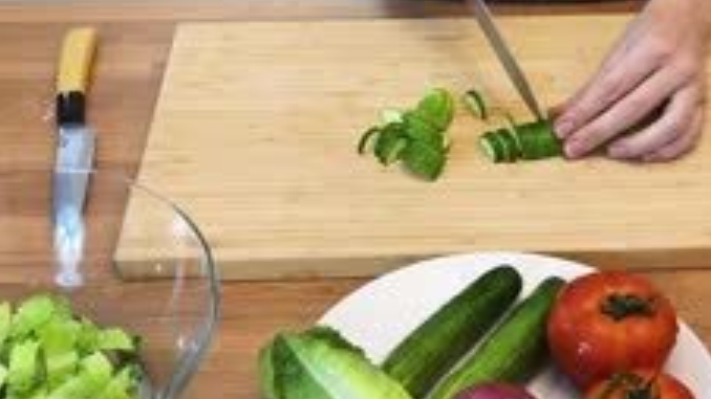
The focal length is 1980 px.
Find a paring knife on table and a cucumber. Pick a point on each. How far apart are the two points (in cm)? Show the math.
Paring knife on table: at (73, 152), depth ≈ 131.4 cm
Cucumber: at (501, 350), depth ≈ 110.2 cm
Offset across the image ≈ 30.0 cm
Depth offset = 131.4 - 110.2 = 21.2 cm
Straight-line distance = sqrt(offset across the image^2 + depth offset^2) = sqrt(30.0^2 + 21.2^2) = 36.7 cm
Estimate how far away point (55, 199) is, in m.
1.25
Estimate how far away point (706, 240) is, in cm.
122.8
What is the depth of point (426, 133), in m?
1.28
